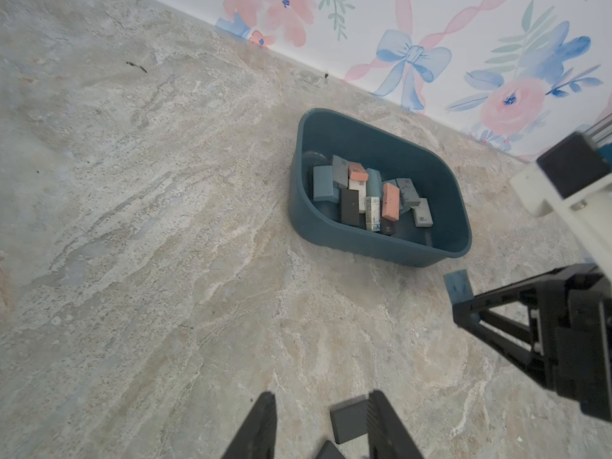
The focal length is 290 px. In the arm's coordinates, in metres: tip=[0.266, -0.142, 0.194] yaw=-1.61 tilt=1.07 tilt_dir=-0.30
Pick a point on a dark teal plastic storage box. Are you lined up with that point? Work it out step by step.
Dark teal plastic storage box: at (362, 244)
Spot straight below the gripper: (232, 414)
Error right in the picture ≈ 0.112 m
Error up in the picture ≈ 0.156 m
Picture right, in the arm's axes = (cos(yaw), sin(yaw)) = (cos(-1.61), sin(-1.61)) = (-0.039, -0.999)
Picture up, in the arm's axes = (-sin(yaw), cos(yaw)) = (0.999, -0.039)
Move = error right × picture right + error up × picture up = 0.112 × (-0.039, -0.999) + 0.156 × (0.999, -0.039) = (0.151, -0.118) m
Goal = tip + move = (0.266, -0.142) + (0.151, -0.118) = (0.417, -0.260) m
Length of the move = √(0.151² + (-0.118)²) = 0.192 m
Lined up (within 0.02 m)? 0.192 ≥ 0.02, so no
